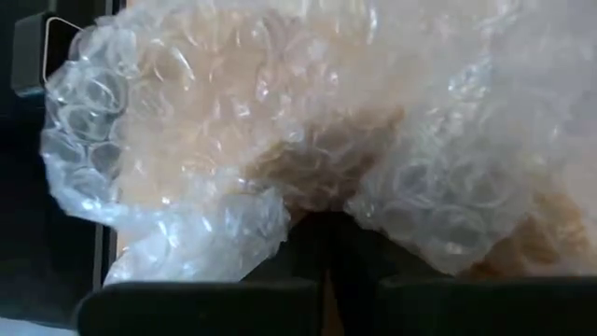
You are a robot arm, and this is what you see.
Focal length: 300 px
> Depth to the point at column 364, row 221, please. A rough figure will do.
~3in.
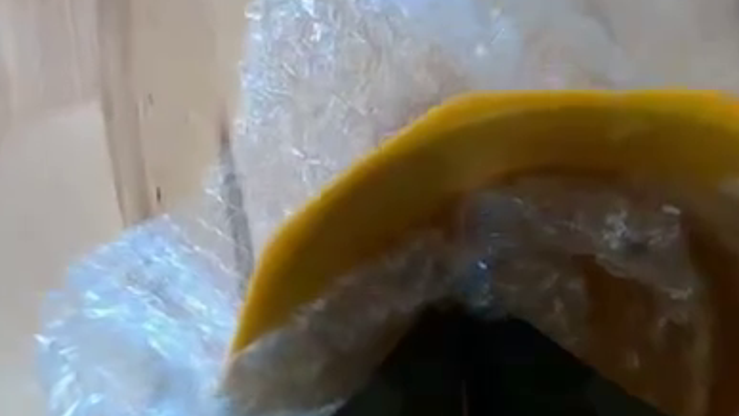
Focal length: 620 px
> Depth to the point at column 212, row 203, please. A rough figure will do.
~7in.
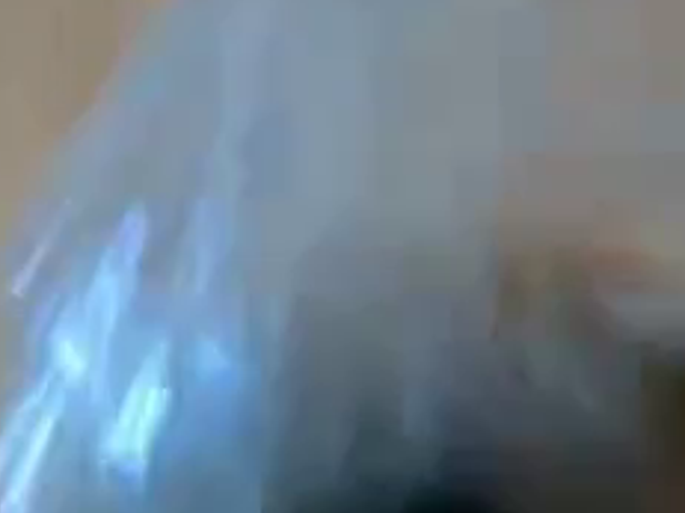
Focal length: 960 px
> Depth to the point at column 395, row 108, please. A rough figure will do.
~7in.
